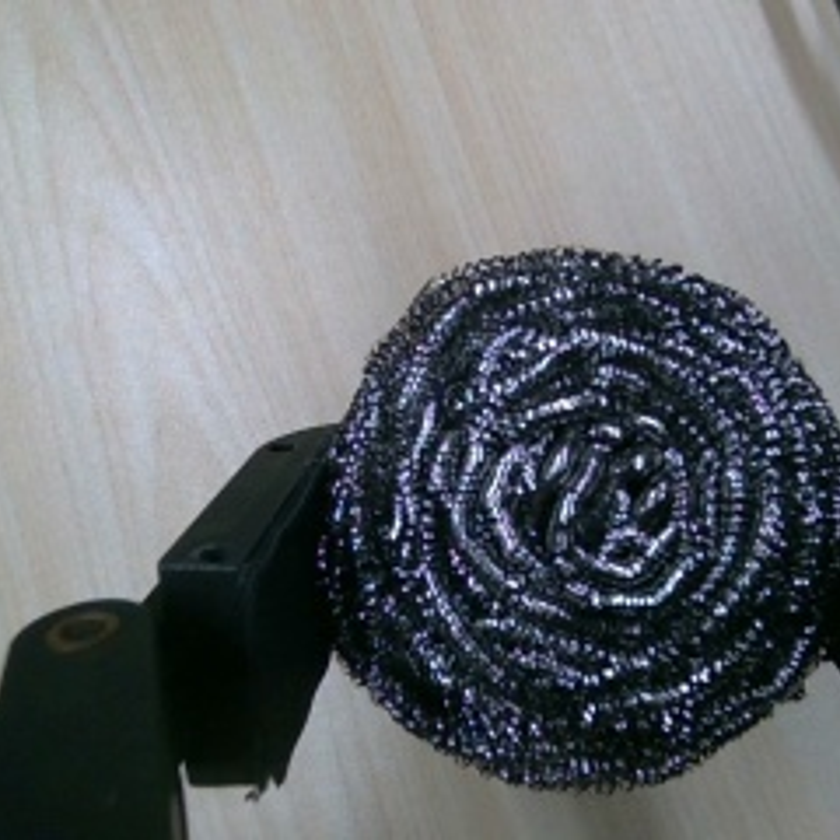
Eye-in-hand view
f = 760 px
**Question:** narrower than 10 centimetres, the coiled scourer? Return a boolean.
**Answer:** true

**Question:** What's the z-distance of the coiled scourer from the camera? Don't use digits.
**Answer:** eight centimetres

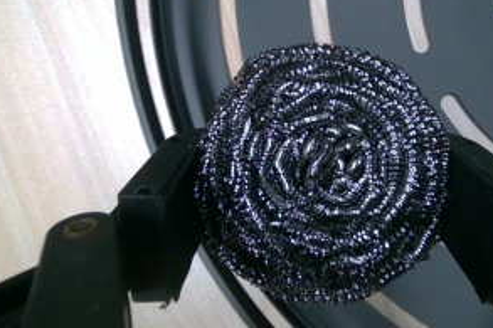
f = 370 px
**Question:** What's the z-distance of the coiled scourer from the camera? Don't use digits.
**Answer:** eight centimetres

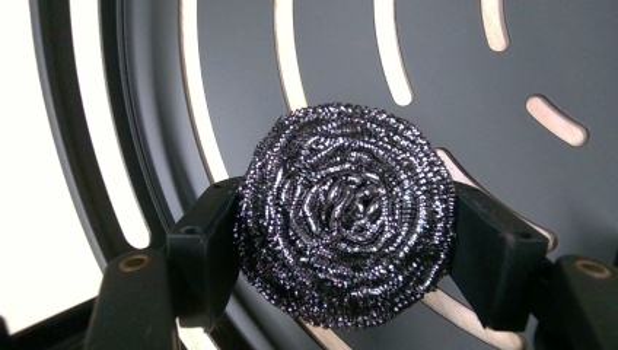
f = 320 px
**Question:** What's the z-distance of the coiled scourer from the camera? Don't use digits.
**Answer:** eight centimetres

